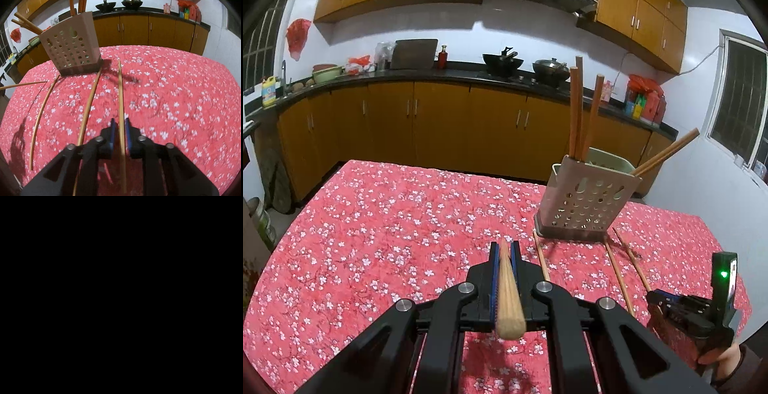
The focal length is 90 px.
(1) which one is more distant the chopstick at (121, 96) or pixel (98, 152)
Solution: the chopstick at (121, 96)
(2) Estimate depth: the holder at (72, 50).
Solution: ~16.5 centimeters
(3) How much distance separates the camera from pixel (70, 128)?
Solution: ~13.4 centimeters
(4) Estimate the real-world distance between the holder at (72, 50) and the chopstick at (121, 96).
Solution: ~15.0 centimeters
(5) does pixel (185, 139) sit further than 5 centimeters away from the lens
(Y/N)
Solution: Y
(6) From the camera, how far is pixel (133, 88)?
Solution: ~17.3 centimeters
